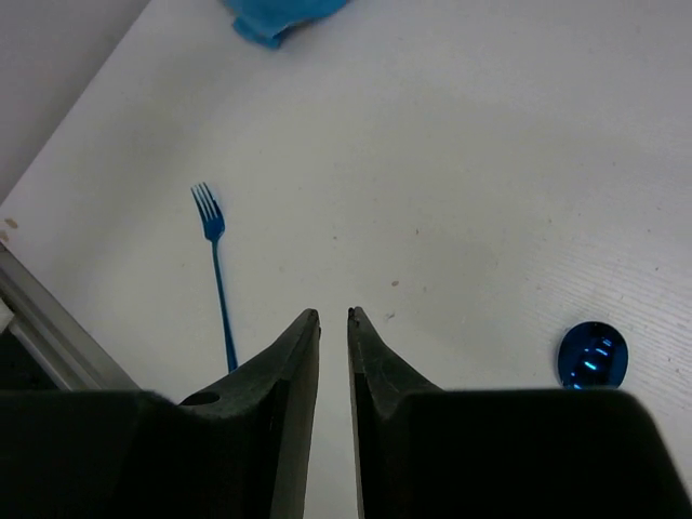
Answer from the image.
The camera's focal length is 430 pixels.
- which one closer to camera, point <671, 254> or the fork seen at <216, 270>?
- point <671, 254>
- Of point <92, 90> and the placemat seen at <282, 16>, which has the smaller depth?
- the placemat seen at <282, 16>
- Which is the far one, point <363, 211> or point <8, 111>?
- point <8, 111>
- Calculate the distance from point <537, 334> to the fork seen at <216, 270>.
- 285 mm
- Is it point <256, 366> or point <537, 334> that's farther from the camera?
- point <537, 334>
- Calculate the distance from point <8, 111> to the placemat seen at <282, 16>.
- 386 mm
